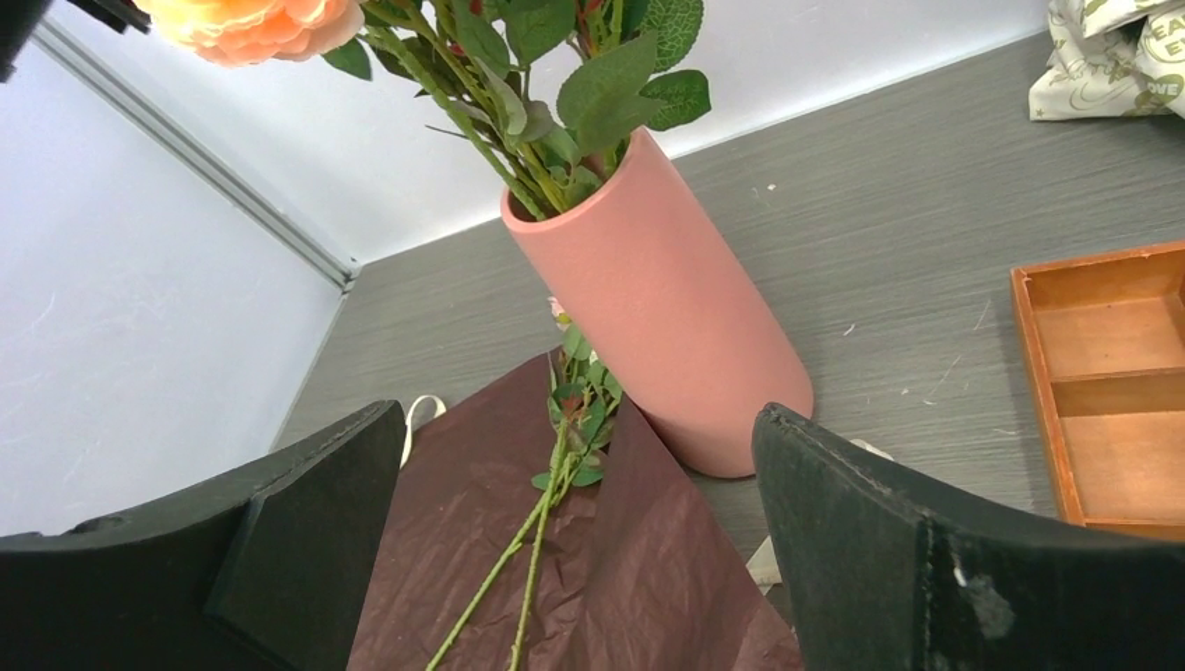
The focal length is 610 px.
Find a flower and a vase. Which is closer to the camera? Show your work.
Flower: pixel (236, 31), depth: about 15.7 cm
Vase: pixel (630, 257), depth: about 30.6 cm
Depths: 15.7 < 30.6
Closer to the camera: flower
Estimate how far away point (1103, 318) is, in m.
0.395
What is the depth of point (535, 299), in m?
0.733
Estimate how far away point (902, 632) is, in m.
0.080
